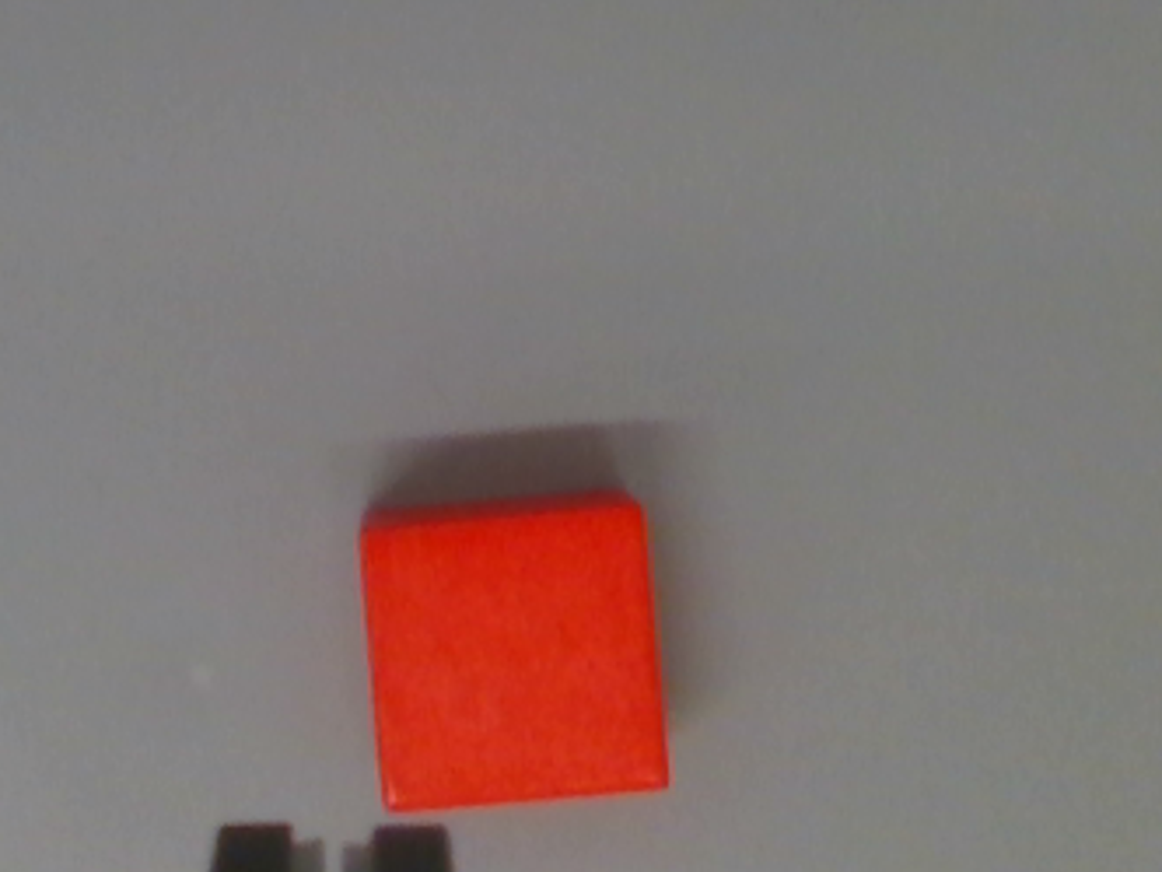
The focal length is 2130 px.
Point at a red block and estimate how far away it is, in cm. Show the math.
Position in the image: (509, 607)
Edge pixels: (500, 505), (527, 801)
Apparent size = sqrt((527 - 500)^2 + (801 - 505)^2) = 297 px
Real size ≈ 4.5 cm
Distance = focal length * real size / apparent size = 2130 * 4.5 / 297 = 32.3 cm
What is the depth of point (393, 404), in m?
0.351
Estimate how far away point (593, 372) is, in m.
0.350
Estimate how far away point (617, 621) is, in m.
0.332
